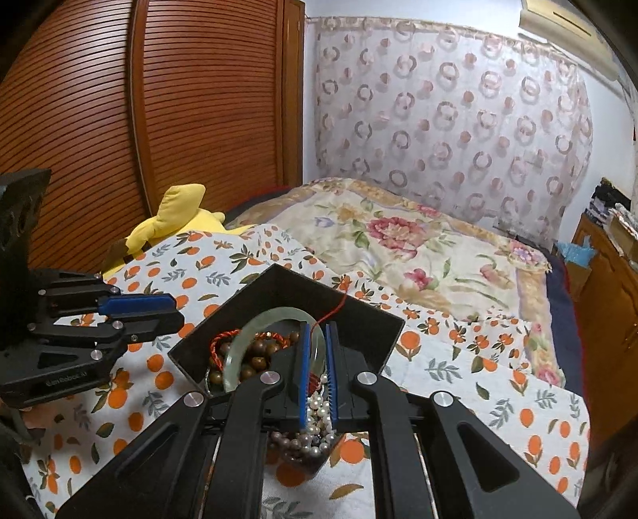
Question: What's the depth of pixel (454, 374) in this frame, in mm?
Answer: 191 mm or so.

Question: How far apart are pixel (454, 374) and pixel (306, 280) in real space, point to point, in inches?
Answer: My estimate is 6.6 in.

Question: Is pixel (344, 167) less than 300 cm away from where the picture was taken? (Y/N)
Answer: Y

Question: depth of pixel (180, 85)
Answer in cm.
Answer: It's roughly 56.9 cm from the lens.

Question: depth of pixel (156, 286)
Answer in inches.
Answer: 11.1 in, roughly.

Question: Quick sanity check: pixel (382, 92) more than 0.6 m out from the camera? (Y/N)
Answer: Y

